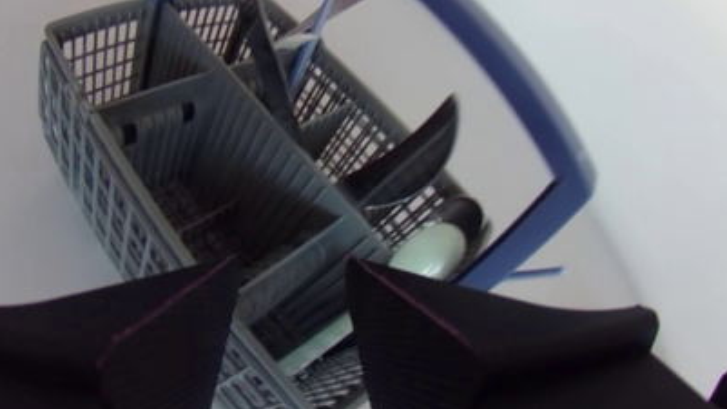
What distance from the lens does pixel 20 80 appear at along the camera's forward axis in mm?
235

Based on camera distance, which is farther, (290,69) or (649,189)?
(649,189)

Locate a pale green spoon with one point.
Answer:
[432, 241]

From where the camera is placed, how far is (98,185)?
164 mm

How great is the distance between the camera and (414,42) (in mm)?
591

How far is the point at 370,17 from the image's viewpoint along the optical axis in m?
0.572

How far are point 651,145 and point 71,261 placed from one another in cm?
69.1

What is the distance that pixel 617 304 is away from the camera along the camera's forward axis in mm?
499

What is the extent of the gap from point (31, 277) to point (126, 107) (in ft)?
0.410

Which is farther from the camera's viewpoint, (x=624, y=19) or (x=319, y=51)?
(x=624, y=19)

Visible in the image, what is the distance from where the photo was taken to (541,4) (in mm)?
574

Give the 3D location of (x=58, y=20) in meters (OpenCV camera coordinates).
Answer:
(-0.150, -0.090, 0.149)

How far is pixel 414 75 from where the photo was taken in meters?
0.528

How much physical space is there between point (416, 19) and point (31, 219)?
0.637 m

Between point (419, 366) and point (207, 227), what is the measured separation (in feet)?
0.657

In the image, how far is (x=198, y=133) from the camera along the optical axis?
0.722ft

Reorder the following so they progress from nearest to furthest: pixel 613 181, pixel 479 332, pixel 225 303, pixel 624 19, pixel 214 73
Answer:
pixel 479 332, pixel 225 303, pixel 214 73, pixel 624 19, pixel 613 181

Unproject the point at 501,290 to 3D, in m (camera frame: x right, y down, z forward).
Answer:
(0.137, 0.086, 0.385)
